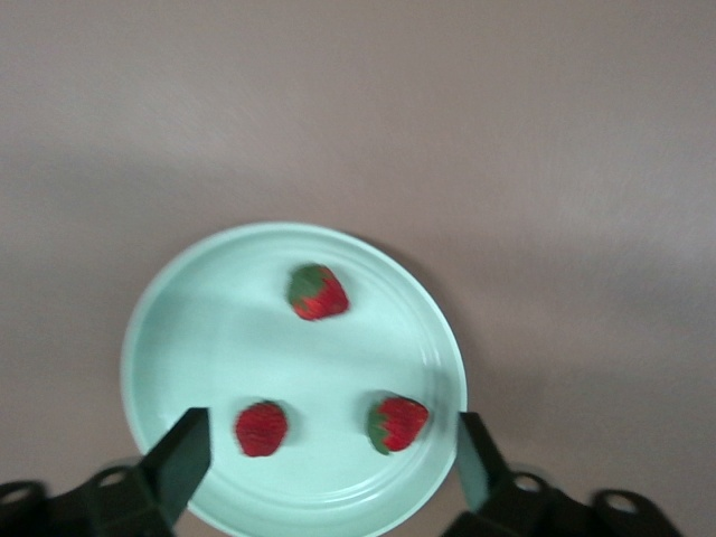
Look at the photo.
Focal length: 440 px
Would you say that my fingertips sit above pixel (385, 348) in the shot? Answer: No.
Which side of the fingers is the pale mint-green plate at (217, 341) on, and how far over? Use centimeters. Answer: Left: 7.9 cm.
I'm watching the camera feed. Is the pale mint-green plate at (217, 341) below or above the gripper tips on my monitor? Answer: Above.
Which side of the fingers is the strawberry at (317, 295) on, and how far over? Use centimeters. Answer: Left: 1.3 cm.
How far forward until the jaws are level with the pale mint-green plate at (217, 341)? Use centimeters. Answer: 10.5 cm.
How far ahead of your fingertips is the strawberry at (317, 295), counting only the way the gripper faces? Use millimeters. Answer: 70 mm.
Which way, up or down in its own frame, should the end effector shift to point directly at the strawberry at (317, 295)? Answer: Up.
